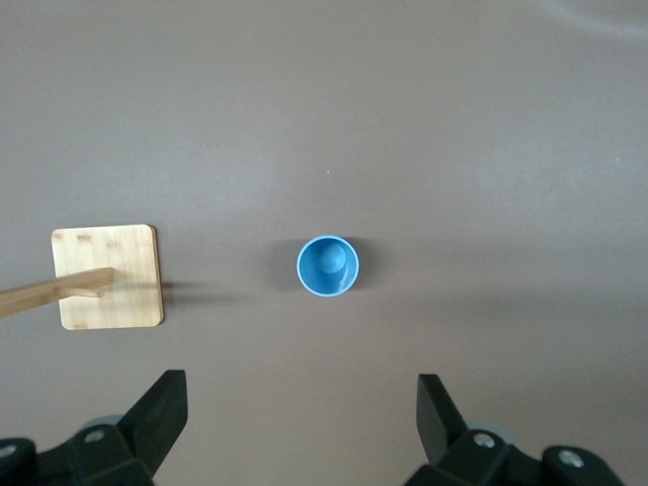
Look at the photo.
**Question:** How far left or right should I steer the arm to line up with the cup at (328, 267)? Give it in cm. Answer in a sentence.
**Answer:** Compared with the fingertips, the cup at (328, 267) sits off to the side by 1.2 centimetres to the right.

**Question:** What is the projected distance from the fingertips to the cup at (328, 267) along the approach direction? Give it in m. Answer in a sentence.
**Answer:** The fingertips would come level with the cup at (328, 267) after a forward move of 0.437 metres.

